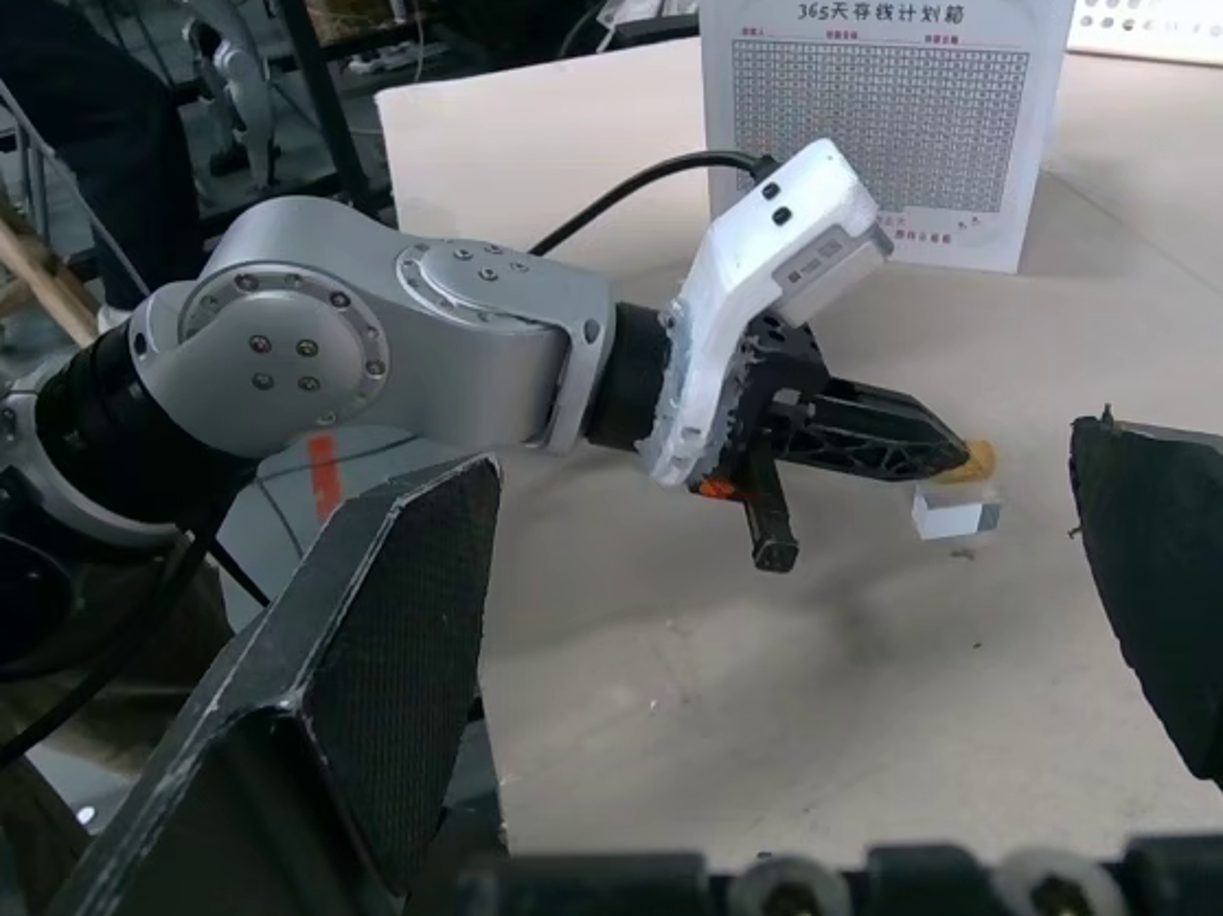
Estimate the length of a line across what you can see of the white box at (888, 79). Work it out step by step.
Physical size ≈ 16.4 cm
Edge pixels: (703, 71), (1056, 88)
Size in pixels = √((1056 − 703)² + (88 − 71)²) = 353 px
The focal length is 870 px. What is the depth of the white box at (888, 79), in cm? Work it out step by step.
Distance = focal length × physical size ÷ size in pixels = 870 × 16.4 ÷ 353 = 40.4 cm
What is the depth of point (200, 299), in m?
0.220
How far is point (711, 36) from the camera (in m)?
0.415
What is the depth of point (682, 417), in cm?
25.3
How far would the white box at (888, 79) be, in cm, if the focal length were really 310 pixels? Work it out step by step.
Distance = focal length × physical size ÷ size in pixels = 310 × 16.4 ÷ 353 = 14.4 cm
